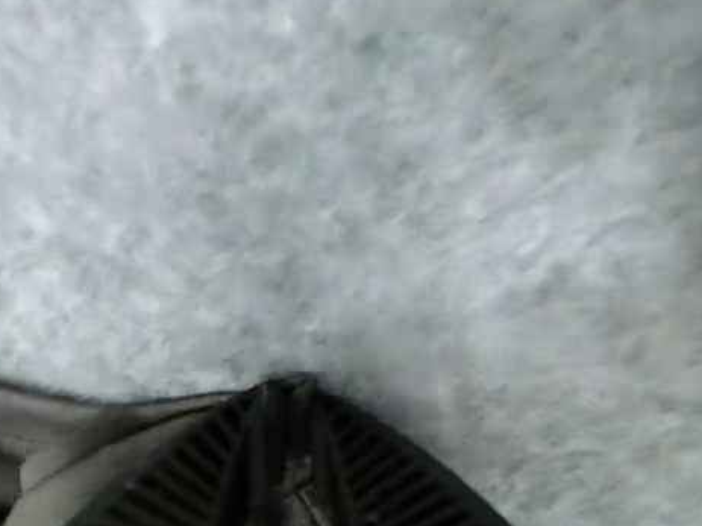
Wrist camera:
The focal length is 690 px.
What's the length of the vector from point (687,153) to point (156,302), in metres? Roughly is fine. 0.08
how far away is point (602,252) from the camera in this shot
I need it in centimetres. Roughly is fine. 10
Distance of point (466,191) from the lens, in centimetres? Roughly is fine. 10
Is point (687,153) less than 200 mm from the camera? Yes
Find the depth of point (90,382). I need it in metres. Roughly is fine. 0.13
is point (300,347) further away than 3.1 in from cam Yes
